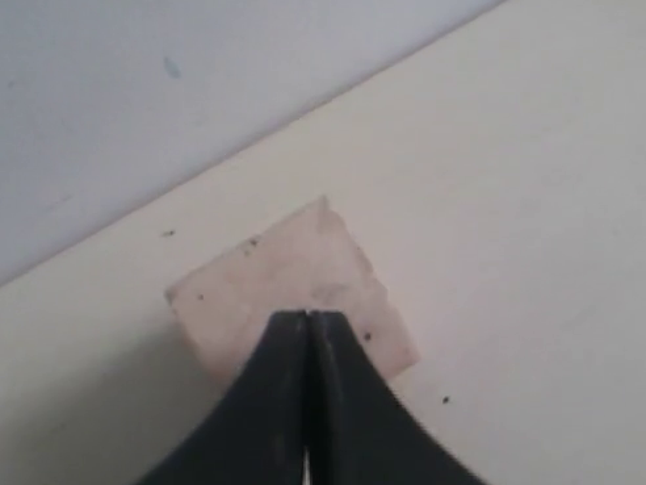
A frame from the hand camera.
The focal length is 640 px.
Depth comparison between point 130,5 and point 562,179: which is farther?
Point 562,179
i need the depth for point 338,195
19.4 cm
distance camera point 322,24
18.0 cm
Report the point-to-point distance between point 566,312 and point 130,5.
13.1 cm
Say the depth of point 566,312.
17.2 cm
Distance of point 562,179 relative to point 267,108?
9.0 cm
From this vantage point, how far off is point 267,108?
19.8 cm
